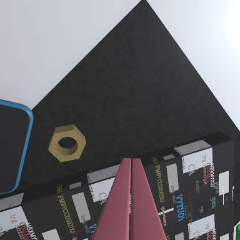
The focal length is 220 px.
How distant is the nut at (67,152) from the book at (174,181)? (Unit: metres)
0.101 metres
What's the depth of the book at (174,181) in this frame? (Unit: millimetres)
205 millimetres
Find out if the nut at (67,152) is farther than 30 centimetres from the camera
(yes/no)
No
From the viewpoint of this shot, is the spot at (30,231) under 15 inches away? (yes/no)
Yes
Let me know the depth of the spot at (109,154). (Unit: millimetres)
205 millimetres
